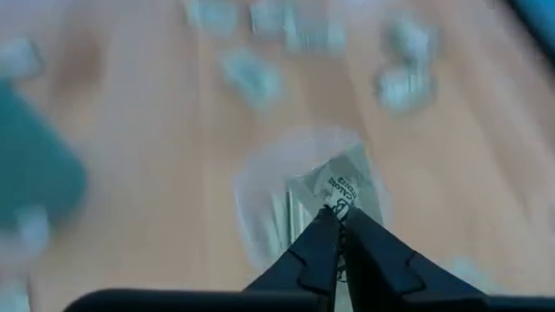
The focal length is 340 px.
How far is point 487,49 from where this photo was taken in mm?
325

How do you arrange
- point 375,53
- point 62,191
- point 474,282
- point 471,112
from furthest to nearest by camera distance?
point 375,53, point 471,112, point 62,191, point 474,282

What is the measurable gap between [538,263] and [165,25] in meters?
0.40

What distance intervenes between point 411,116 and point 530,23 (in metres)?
0.19

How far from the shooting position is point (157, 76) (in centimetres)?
33.1

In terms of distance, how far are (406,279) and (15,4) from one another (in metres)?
0.50

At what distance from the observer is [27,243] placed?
9.91 inches

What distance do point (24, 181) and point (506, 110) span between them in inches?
14.58

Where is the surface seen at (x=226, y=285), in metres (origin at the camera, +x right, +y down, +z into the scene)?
(-0.034, 0.088, 0.227)

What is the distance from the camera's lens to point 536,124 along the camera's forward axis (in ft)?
0.91

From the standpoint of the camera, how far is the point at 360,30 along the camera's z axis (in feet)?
1.14

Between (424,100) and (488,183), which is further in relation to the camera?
(424,100)

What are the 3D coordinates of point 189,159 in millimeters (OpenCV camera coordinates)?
(-72, 3, 281)

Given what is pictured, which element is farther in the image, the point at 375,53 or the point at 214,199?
the point at 375,53

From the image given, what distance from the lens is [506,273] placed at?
21.7cm

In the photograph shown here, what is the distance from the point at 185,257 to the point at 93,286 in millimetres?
63

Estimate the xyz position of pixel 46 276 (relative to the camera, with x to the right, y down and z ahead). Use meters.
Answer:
(-0.160, 0.084, 0.239)

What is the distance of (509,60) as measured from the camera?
31.6cm

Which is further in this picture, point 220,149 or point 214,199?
point 220,149

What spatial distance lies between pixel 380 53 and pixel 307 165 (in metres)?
0.15

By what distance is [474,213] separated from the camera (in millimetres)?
240

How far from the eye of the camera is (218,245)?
0.24 m

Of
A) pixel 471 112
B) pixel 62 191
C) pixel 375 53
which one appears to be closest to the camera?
pixel 62 191
